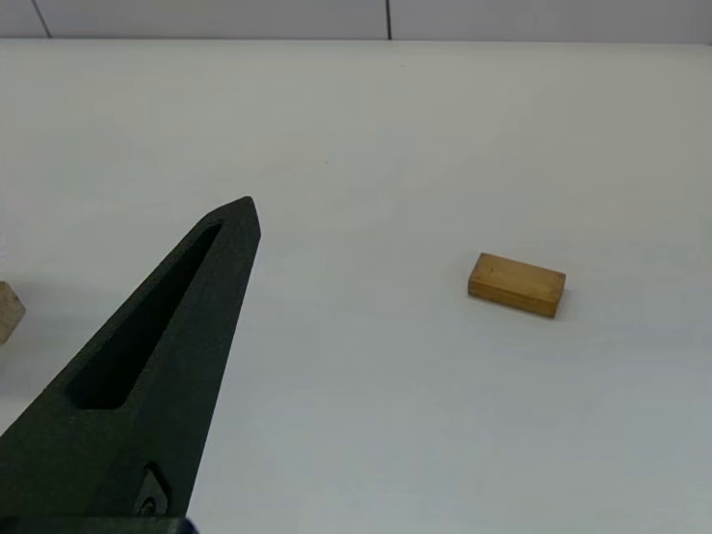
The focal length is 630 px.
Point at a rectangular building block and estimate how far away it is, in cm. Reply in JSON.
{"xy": [513, 283], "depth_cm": 37.2}
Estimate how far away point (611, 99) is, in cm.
57.6
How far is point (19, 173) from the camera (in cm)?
49.5
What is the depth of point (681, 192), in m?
0.468
